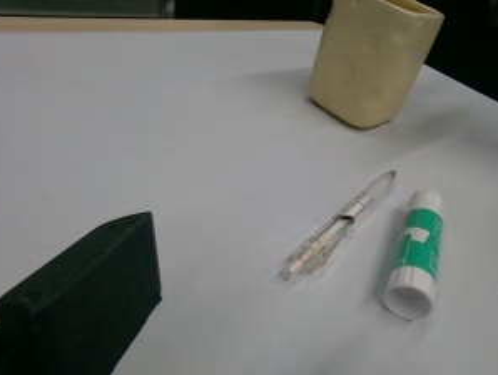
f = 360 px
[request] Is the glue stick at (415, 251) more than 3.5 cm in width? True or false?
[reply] False
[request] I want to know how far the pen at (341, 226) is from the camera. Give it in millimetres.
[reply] 228 mm
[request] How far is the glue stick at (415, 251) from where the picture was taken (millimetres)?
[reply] 205 mm
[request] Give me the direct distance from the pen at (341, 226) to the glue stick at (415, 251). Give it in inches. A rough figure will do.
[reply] 2 in
